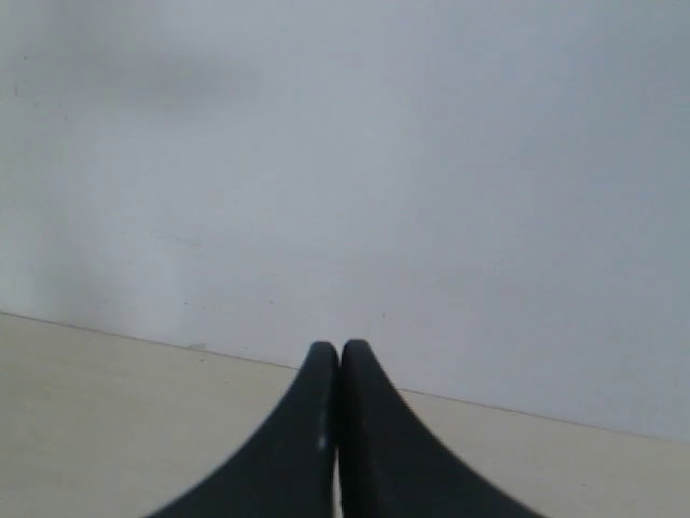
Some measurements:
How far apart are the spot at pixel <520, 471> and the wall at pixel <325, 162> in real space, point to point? Straight line: 378 mm.
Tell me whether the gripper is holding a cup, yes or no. No, there is no cup in the gripper.
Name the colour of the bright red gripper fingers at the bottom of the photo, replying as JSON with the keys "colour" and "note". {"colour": "black", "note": "The gripper fingers are dark, not bright red."}
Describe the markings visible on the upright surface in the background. A few small dark specks
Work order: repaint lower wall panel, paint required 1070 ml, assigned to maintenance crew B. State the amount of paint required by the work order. 1070 ml
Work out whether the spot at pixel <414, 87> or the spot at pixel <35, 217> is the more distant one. The spot at pixel <35, 217> is more distant.
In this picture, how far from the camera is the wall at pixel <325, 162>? That's 507 mm.
